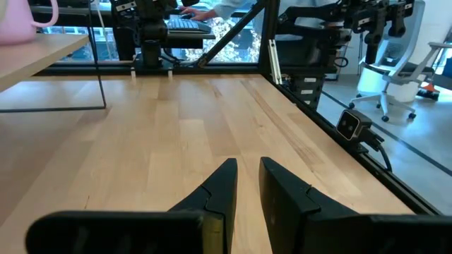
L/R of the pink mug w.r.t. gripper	Left.
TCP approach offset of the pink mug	23.9 centimeters.
